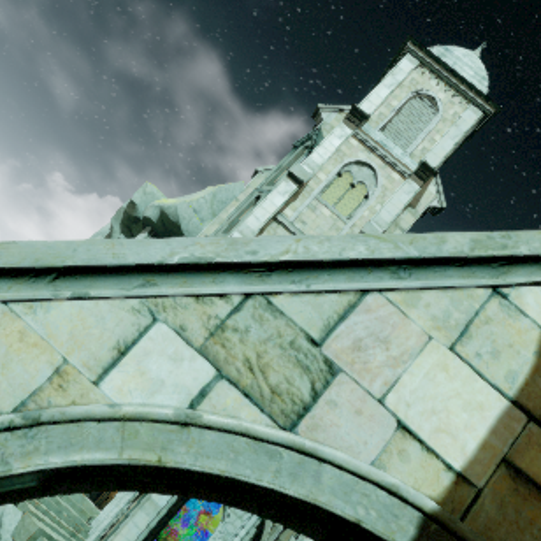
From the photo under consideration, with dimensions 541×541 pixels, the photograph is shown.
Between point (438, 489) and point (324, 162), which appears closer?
point (438, 489)

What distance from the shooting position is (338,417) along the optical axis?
3242 millimetres

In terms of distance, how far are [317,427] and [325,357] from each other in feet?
1.36

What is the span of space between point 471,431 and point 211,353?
157 cm

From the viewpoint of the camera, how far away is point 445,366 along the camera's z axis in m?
3.53

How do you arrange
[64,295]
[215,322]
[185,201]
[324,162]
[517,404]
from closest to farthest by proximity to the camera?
[64,295]
[215,322]
[517,404]
[324,162]
[185,201]

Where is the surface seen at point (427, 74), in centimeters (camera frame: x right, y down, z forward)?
(753, -961, 3218)

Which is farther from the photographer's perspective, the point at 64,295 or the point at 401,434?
the point at 401,434

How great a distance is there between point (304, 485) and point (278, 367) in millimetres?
665

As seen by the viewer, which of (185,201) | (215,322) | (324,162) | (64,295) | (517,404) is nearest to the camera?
(64,295)

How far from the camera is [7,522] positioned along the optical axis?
1594 cm

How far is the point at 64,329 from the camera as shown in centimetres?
298

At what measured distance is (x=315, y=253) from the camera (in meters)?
3.43

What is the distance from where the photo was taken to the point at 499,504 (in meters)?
3.32

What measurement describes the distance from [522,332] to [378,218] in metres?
24.2

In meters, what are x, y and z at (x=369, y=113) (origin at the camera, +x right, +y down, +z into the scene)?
(4.53, -7.48, 30.40)

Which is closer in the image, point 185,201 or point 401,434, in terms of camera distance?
point 401,434

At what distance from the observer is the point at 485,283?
375 centimetres

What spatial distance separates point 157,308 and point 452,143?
29990mm

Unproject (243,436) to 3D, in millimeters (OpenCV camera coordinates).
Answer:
(-152, 917, 3033)

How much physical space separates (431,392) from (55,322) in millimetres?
2209

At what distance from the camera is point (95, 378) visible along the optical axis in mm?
2936

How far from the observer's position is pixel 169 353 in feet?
10.2
